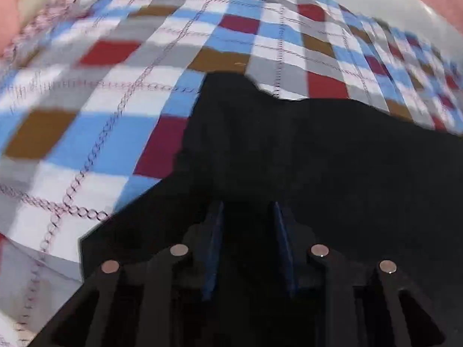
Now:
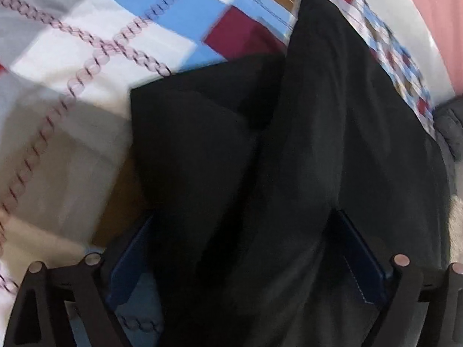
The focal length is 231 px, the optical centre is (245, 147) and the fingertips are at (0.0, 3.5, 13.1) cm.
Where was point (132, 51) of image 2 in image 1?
[76, 208]
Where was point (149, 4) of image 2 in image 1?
[86, 155]
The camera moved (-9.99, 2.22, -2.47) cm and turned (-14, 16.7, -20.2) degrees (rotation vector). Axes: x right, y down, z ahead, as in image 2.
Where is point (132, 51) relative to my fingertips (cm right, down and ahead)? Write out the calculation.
In image 1: (76, 208)
Lens distortion: too large to triangulate
Estimated depth ≈ 12.1 cm
Right of the camera ≈ -7.0 cm
Down from the camera ≈ -5.9 cm
Offset = (right, down, depth) − fingertips = (-7.0, -5.9, 12.1) − (0.0, 3.5, 13.1) = (-7.0, -9.4, -1.0) cm
Between the fingers? no
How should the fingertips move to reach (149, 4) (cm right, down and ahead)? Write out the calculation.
In image 1: (86, 155)
Lens distortion: too large to triangulate
Estimated depth ≈ 13.6 cm
Right of the camera ≈ -7.2 cm
Down from the camera ≈ -10.6 cm
Offset = (right, down, depth) − fingertips = (-7.2, -10.6, 13.6) − (0.0, 3.5, 13.1) = (-7.2, -14.1, 0.5) cm
Between the fingers? no
